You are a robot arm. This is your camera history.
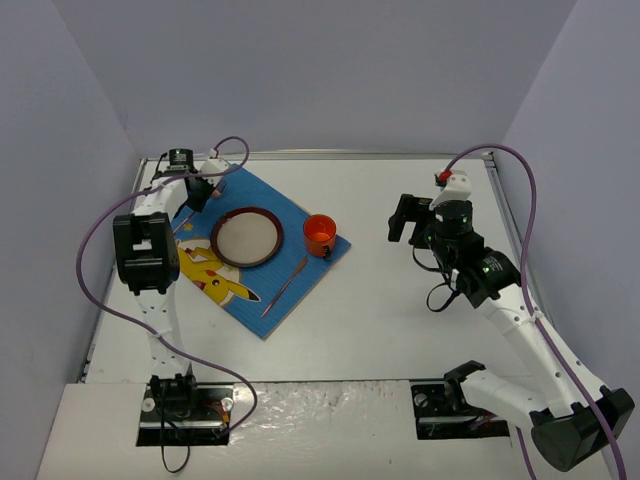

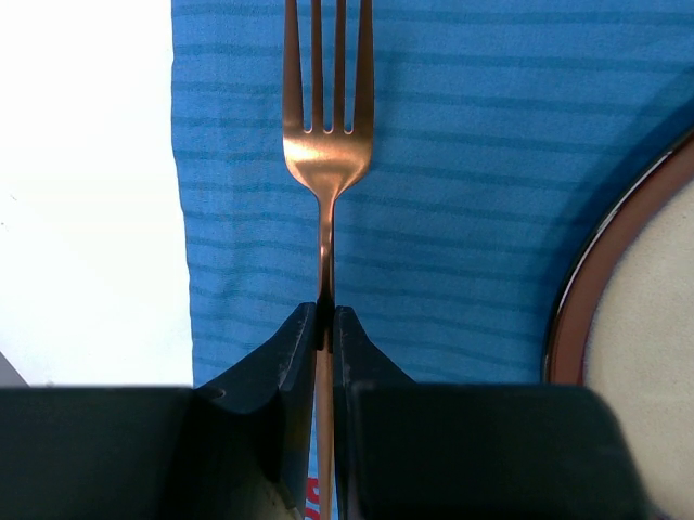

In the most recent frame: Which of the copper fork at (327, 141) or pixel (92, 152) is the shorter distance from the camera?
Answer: The copper fork at (327, 141).
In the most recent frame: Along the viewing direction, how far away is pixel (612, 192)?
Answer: Around 13.2 centimeters.
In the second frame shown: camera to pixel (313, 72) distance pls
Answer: Around 12.1 centimeters.
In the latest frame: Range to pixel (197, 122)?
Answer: Around 15.8 centimeters.
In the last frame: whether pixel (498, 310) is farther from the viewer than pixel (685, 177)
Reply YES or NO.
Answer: YES.
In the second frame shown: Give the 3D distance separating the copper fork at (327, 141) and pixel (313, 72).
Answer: Around 2.0 centimeters.
